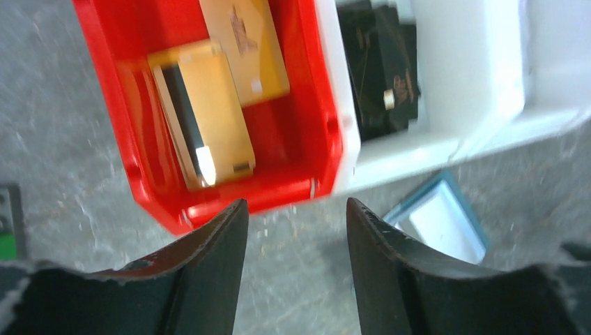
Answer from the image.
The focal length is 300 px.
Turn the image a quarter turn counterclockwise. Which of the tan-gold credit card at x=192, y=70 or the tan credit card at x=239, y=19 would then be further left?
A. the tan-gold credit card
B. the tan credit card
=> B
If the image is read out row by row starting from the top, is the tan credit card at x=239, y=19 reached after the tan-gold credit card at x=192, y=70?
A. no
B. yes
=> A
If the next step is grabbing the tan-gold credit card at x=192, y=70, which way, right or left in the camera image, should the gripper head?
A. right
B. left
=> B
